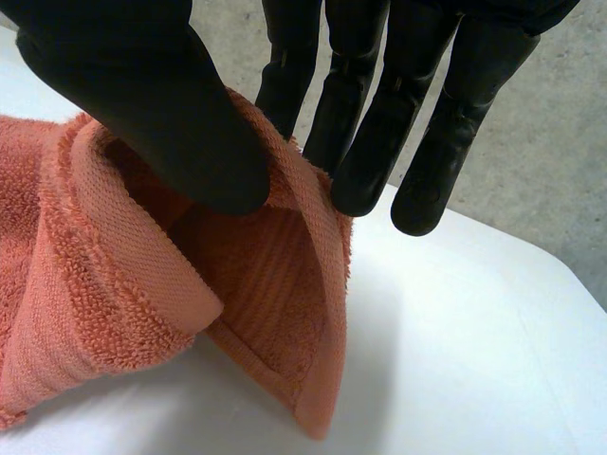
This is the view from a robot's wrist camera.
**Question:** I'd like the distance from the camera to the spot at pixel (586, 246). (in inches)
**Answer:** Approx. 20.9 inches

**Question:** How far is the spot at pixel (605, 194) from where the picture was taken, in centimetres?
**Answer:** Approx. 50.0 centimetres

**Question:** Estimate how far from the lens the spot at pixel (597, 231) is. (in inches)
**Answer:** Approx. 20.4 inches

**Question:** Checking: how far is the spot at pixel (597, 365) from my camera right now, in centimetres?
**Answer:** Approx. 29.8 centimetres

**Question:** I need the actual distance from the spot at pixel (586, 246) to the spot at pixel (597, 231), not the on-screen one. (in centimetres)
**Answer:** Approx. 2.6 centimetres

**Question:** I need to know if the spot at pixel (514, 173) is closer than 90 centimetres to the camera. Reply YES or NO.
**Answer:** YES

